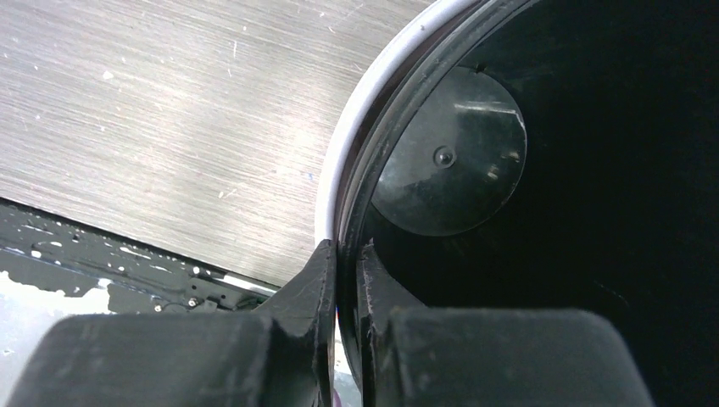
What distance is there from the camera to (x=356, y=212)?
0.130 metres

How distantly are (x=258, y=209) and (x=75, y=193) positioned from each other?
233 millimetres

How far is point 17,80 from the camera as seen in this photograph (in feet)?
1.388

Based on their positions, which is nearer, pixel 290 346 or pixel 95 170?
pixel 290 346

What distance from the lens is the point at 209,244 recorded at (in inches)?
18.61

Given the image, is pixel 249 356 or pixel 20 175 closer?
pixel 249 356

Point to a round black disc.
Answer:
[449, 165]

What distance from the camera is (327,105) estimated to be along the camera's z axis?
42.2 centimetres

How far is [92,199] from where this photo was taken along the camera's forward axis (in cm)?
46.0

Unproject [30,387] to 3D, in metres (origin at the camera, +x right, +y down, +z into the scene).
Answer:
(-0.027, 0.015, 0.030)

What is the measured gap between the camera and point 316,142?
1.424 feet

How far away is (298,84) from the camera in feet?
1.370

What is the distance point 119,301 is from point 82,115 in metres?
0.245

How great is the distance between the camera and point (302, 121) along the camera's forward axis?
42.9cm

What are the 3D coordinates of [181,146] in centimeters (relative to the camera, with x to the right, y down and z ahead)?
(-20.8, -7.4, 44.0)

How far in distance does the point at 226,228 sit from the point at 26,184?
25.7 centimetres

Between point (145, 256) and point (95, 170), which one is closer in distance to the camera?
point (95, 170)

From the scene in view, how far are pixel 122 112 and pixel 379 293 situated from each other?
0.461 m
